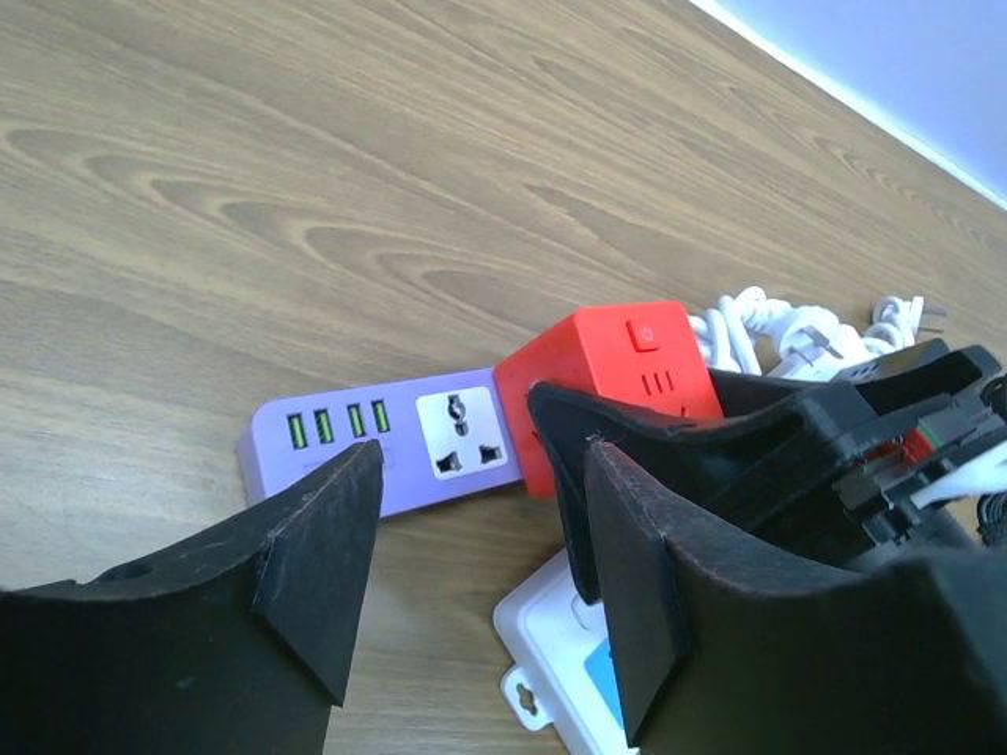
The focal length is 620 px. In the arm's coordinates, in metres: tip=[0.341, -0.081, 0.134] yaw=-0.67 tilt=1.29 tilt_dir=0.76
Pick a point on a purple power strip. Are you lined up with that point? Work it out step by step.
Purple power strip: at (438, 425)
Where the gripper would land if it went straight down: (361, 521)
Gap right in the picture ~ 0.020 m
Gap up in the picture ~ 0.035 m
Picture right, in the arm's axes = (cos(yaw), sin(yaw)) = (cos(-0.67), sin(-0.67)) = (0.784, -0.621)
Picture up, in the arm's axes = (-sin(yaw), cos(yaw)) = (0.621, 0.784)
Move = gap right * picture right + gap up * picture up = 0.020 * (0.784, -0.621) + 0.035 * (0.621, 0.784) = (0.037, 0.015) m
Goal = tip + move = (0.341, -0.081) + (0.037, 0.015) = (0.378, -0.066) m
Distance to move = sqrt(0.037**2 + 0.015**2) = 0.040 m
Lined up (within 0.02 m)? 0.040 >= 0.02, so no
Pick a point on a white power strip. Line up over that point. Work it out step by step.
White power strip: at (560, 683)
Where the gripper would land if it went straight down: (361, 521)
Gap right in the picture ~ 0.079 m
Gap up in the picture ~ -0.061 m
Picture right, in the arm's axes = (cos(yaw), sin(yaw)) = (cos(-0.67), sin(-0.67)) = (0.784, -0.621)
Picture up, in the arm's axes = (-sin(yaw), cos(yaw)) = (0.621, 0.784)
Move = gap right * picture right + gap up * picture up = 0.079 * (0.784, -0.621) + (-0.061) * (0.621, 0.784) = (0.024, -0.097) m
Goal = tip + move = (0.341, -0.081) + (0.024, -0.097) = (0.365, -0.178) m
Distance to move = sqrt(0.024**2 + (-0.097)**2) = 0.100 m
Lined up to begin with (within 0.02 m)? 0.100 >= 0.02, so no
